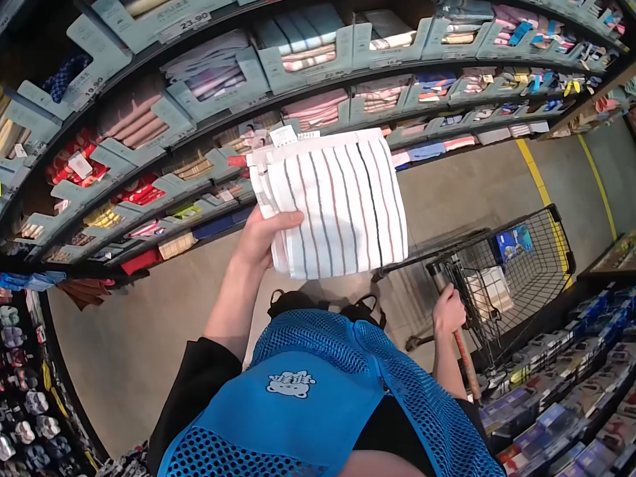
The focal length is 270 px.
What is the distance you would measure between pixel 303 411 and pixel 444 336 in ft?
1.461

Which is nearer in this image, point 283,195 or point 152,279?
point 283,195

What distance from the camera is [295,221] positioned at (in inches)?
12.75

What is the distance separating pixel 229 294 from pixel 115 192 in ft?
2.058

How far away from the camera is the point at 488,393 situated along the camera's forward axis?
56.1 cm

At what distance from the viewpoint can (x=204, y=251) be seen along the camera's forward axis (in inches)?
65.31

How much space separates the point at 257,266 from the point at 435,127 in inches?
42.47

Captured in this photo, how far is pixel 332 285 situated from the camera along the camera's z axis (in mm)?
1493

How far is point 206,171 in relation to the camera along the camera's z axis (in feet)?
2.577

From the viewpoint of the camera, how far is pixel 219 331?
36.3 cm

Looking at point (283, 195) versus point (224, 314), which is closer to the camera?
point (283, 195)

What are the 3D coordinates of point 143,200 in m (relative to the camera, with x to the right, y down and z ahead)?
(-0.606, -0.139, 0.769)

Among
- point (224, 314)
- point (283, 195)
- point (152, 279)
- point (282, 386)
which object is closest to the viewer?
point (282, 386)

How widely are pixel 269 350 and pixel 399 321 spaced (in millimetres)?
1136

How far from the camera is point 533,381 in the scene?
862mm

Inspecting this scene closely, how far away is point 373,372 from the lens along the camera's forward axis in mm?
329

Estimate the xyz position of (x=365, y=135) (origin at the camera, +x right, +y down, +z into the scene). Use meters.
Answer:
(0.060, -0.131, 0.312)

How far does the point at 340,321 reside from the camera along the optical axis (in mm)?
556

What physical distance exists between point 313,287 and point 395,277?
1.554ft

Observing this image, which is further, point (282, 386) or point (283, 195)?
point (283, 195)

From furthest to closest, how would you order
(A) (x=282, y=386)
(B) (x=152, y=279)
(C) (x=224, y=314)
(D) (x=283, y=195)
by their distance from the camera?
(B) (x=152, y=279) > (C) (x=224, y=314) > (D) (x=283, y=195) > (A) (x=282, y=386)

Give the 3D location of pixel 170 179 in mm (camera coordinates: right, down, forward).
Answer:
(-470, -194, 738)

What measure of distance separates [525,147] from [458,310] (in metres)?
1.810
